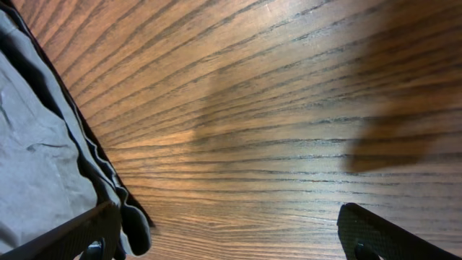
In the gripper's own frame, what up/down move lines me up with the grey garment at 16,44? Shift 5.8 cm up.
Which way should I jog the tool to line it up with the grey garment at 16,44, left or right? Looks like left.
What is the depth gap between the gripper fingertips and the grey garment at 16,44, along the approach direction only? The grey garment at 16,44 is 9.7 cm ahead.
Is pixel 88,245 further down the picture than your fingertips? Yes.
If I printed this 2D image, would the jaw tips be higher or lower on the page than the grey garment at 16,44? The jaw tips are lower in the 2D image.
